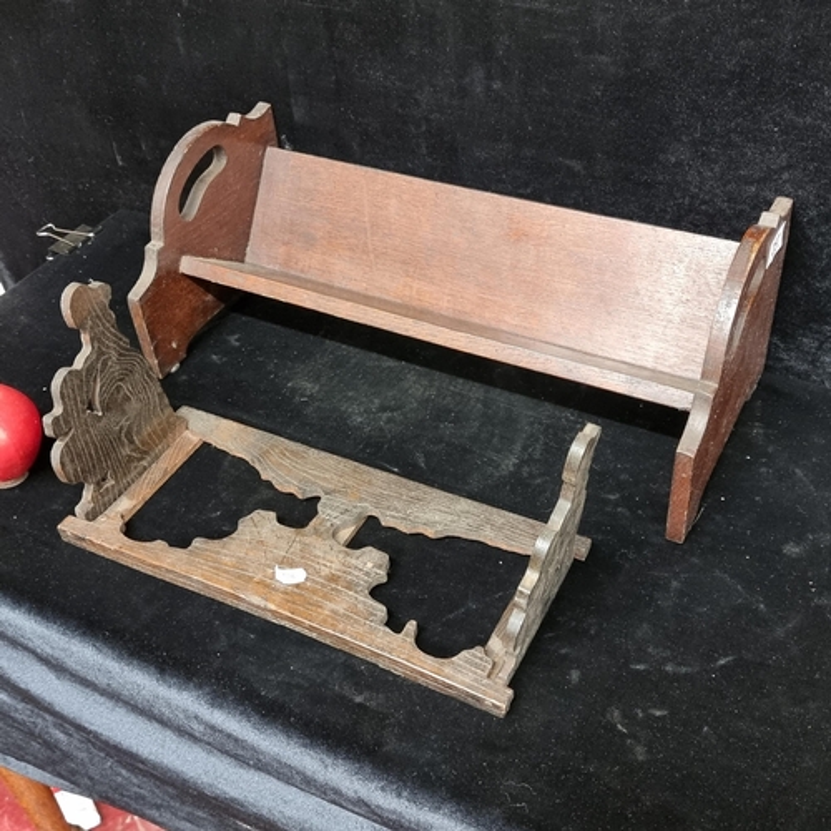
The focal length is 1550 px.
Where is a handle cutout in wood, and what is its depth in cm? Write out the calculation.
Location: (201, 181)
Endpoints: (181, 216), (220, 147)
Apparent size = sqrt((220 - 181)^2 + (216 - 147)^2) = 79 px
True size ≈ 6.0 cm
Distance = focal length * true size / apparent size = 1550 * 6.0 / 79 = 117.7 cm
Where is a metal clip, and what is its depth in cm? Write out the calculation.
Location: (67, 238)
Endpoints: (37, 235), (100, 228)
Apparent size = sqrt((100 - 37)^2 + (235 - 228)^2) = 63 px
True size ≈ 5.5 cm
Distance = focal length * true size / apparent size = 1550 * 5.5 / 63 = 135.3 cm
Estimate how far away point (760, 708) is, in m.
0.926
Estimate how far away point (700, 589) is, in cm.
99.3
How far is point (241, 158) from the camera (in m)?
1.186
